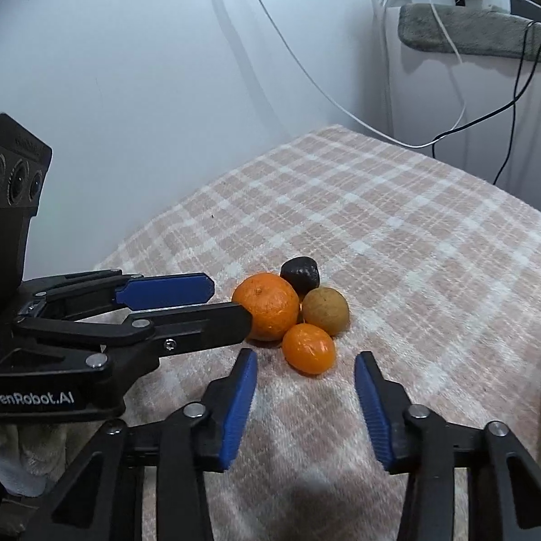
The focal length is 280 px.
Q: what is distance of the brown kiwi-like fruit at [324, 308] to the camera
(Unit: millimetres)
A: 147 millimetres, roughly.
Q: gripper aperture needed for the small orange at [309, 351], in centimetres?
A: About 2.8 centimetres, judging by the image.
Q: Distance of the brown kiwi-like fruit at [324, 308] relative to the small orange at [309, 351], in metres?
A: Just about 0.025 metres.
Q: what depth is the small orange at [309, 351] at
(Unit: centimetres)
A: 13.4 centimetres from the camera.
